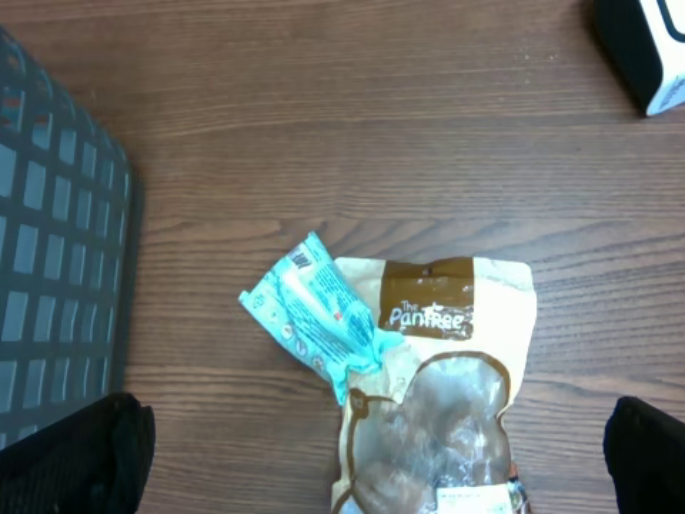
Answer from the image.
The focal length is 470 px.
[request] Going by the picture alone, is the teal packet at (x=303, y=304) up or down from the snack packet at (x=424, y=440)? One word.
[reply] up
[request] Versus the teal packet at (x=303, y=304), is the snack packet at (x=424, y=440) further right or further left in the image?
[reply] right
